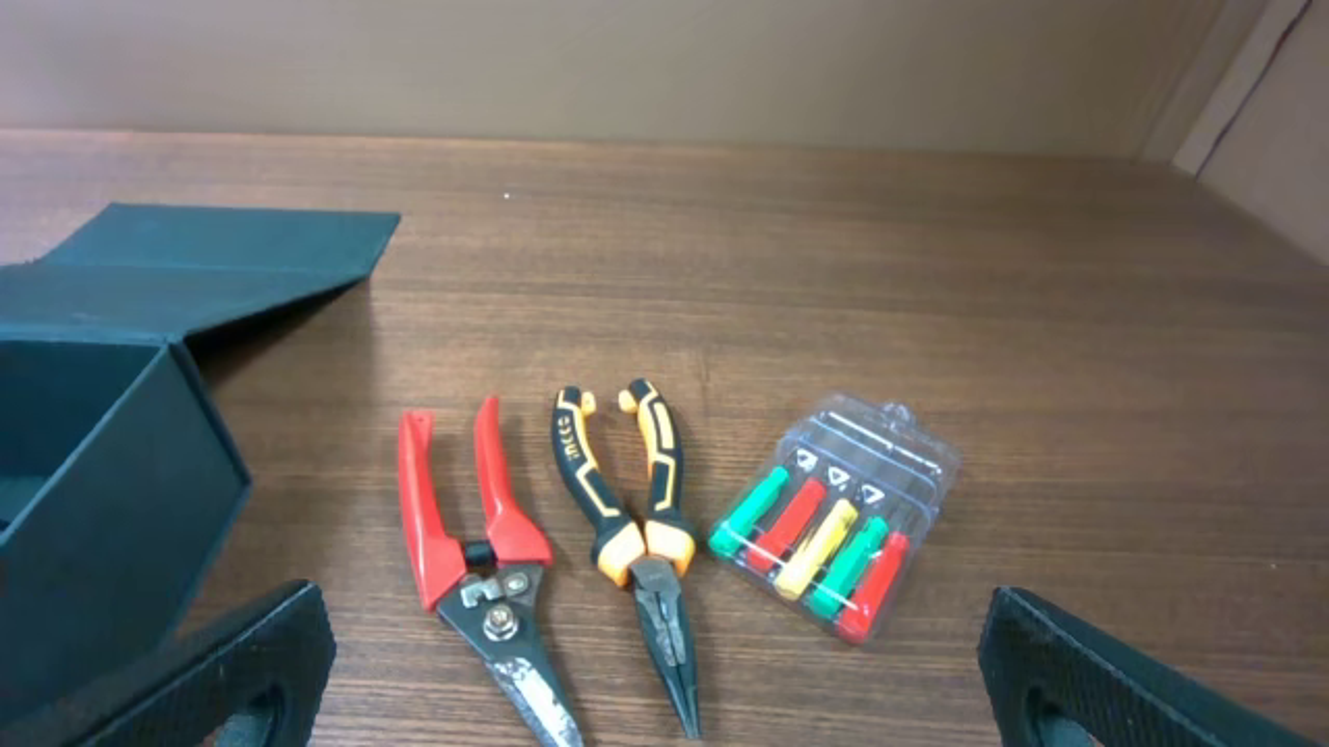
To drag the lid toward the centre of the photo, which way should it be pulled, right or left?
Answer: right
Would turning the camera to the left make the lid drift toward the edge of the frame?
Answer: no
